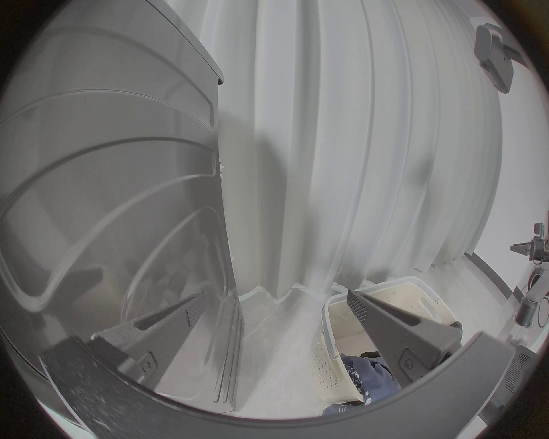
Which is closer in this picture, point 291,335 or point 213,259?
point 213,259

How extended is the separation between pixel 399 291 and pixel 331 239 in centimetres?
32.1

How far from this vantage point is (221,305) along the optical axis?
28.3 cm

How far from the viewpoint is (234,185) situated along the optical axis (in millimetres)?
454

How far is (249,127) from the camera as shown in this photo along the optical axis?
0.42m

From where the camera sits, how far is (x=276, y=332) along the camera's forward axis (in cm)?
53.5

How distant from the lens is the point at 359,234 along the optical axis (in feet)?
1.96

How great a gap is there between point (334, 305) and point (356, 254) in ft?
1.24

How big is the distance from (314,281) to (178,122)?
2.527 feet

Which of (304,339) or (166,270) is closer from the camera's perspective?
(166,270)

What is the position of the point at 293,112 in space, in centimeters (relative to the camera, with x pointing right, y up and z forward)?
(5.3, 28.8, 34.8)

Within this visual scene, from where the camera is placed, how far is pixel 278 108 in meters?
0.37

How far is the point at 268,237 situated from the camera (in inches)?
22.08

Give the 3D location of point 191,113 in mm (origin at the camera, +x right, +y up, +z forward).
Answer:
(-108, 138, 153)

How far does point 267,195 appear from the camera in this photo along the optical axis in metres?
0.49

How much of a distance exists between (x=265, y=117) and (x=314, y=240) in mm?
498

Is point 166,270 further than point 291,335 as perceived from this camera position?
No

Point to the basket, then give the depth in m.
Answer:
(400, 283), 0.364 m
